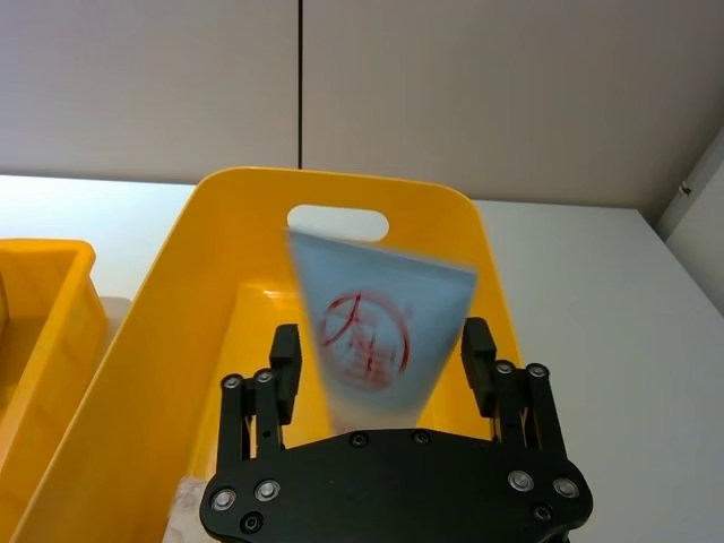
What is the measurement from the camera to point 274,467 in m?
0.111

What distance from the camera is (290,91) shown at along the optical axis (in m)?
0.433

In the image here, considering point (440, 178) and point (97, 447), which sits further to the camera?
point (440, 178)

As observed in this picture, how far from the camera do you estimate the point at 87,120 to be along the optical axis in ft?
1.437

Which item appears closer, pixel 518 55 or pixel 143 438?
pixel 143 438

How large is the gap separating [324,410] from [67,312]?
0.183 meters

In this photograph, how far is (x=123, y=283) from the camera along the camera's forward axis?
0.387 meters

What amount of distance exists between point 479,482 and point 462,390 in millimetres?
220

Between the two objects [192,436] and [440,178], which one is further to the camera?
[440,178]

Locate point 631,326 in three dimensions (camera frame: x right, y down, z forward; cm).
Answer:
(26.1, 5.4, 43.0)

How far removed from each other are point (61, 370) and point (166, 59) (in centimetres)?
28.6

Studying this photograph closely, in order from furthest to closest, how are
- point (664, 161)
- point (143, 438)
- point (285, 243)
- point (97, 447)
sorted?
1. point (664, 161)
2. point (285, 243)
3. point (143, 438)
4. point (97, 447)

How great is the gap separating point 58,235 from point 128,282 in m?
0.092

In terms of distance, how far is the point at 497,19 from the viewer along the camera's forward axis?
389 millimetres

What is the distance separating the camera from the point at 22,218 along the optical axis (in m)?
0.419

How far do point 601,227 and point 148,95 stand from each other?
1.703 ft

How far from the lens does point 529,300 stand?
436mm

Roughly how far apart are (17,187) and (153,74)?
0.188 m

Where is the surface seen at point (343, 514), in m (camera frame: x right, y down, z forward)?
(-0.004, 0.053, 0.095)

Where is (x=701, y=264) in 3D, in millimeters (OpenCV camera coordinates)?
(383, -8, 499)

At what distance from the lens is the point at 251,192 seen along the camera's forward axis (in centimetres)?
32.8

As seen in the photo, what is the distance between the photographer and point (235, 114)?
1.465 feet

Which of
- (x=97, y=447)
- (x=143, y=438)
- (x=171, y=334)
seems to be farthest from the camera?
(x=171, y=334)
